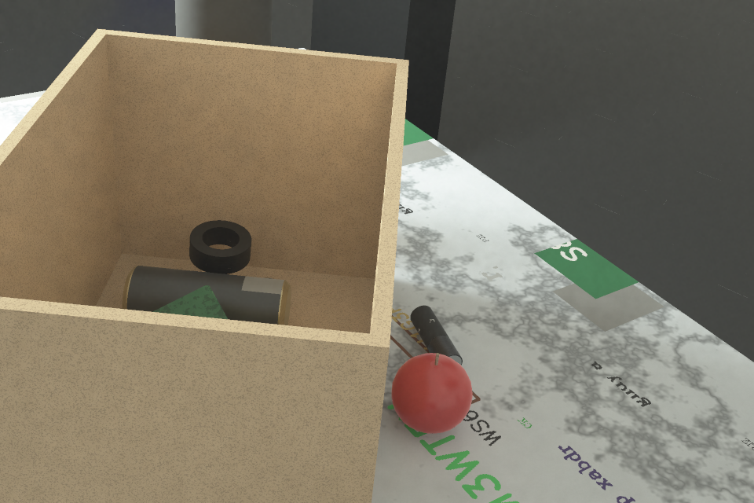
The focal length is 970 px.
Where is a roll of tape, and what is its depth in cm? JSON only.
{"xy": [220, 257], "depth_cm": 81.3}
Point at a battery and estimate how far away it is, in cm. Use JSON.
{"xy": [433, 333], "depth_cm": 82.5}
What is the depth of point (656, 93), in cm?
305.3
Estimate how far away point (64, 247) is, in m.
0.743
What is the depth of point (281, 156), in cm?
84.8
